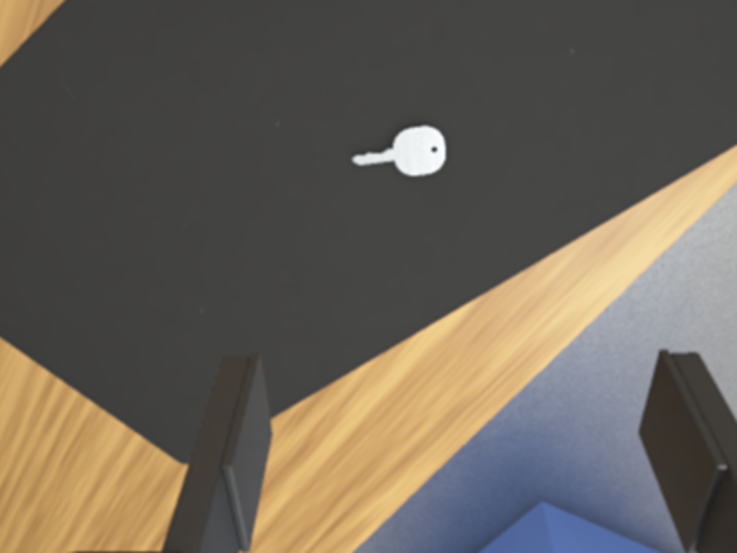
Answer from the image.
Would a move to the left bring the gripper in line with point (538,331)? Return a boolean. False
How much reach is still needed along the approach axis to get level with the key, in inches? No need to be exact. About 10 inches
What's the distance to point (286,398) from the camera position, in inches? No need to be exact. About 19 inches
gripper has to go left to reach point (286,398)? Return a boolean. True
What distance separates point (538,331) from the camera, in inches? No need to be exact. About 18 inches
